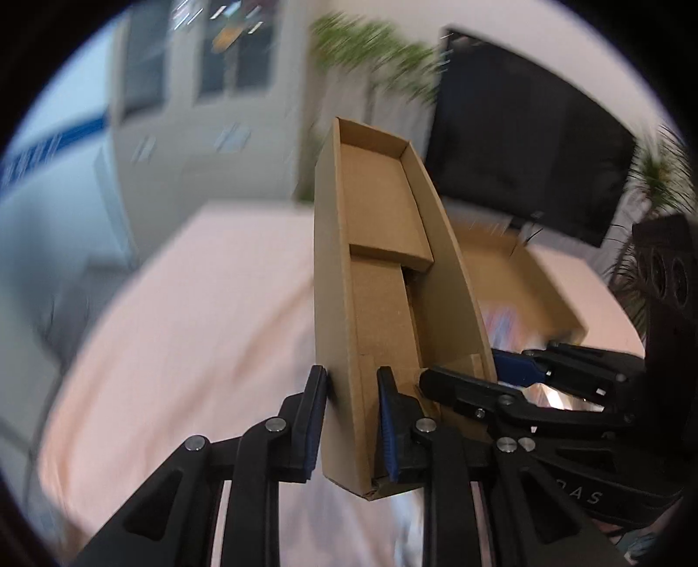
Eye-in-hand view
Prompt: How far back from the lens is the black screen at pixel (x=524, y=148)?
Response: Somewhere near 73.4 centimetres.

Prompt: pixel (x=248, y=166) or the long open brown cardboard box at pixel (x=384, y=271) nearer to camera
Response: The long open brown cardboard box at pixel (x=384, y=271) is closer.

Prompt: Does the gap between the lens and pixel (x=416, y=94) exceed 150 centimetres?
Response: No

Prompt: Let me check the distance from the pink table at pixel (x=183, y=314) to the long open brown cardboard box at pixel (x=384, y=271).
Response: Around 33.4 centimetres, point to point.

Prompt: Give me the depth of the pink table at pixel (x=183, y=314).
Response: It's roughly 36.0 centimetres from the lens.

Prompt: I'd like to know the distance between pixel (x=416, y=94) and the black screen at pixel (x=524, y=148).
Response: roughly 45.5 centimetres

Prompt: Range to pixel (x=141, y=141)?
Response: 58.5 centimetres.

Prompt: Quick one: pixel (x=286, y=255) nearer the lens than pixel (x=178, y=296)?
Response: No

